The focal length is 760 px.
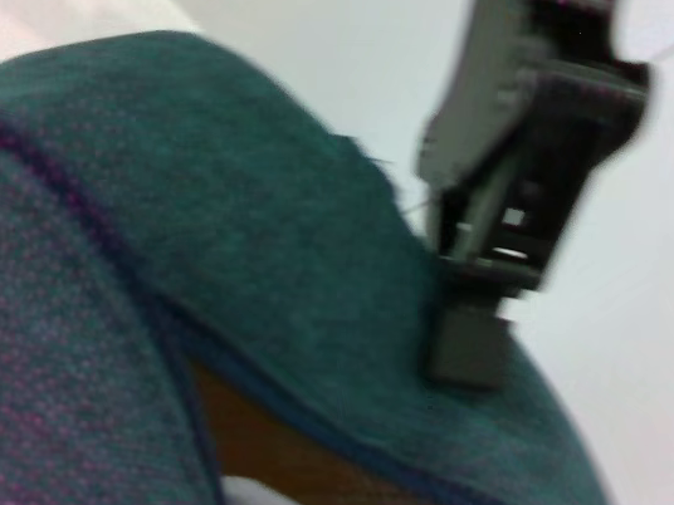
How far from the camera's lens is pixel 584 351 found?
0.427 m

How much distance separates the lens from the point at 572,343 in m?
0.433

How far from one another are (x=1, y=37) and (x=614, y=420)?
0.380 metres

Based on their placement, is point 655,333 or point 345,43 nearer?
point 655,333

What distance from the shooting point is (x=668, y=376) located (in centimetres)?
39.2

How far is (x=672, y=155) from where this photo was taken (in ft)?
1.467

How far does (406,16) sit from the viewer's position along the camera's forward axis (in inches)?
27.01

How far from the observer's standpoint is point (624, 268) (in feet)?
1.423

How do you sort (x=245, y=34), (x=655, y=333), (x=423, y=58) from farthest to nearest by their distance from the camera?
(x=245, y=34), (x=423, y=58), (x=655, y=333)

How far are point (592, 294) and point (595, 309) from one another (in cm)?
1.0

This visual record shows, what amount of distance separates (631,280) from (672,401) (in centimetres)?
7.3

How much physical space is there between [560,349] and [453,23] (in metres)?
0.322

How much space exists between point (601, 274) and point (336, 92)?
0.348 metres

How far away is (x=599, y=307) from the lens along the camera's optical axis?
433 millimetres

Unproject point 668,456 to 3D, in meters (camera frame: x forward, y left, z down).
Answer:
(0.375, -0.162, 0.100)

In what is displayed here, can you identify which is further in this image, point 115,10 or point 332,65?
point 332,65

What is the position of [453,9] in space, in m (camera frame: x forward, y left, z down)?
(0.647, -0.099, -0.207)

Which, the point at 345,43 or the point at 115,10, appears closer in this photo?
the point at 115,10

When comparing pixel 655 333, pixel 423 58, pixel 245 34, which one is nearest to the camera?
pixel 655 333

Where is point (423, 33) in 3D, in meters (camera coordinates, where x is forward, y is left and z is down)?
(0.660, -0.075, -0.191)

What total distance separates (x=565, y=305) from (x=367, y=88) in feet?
1.015

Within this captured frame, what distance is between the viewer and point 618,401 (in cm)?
40.3

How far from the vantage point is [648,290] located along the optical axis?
418 millimetres
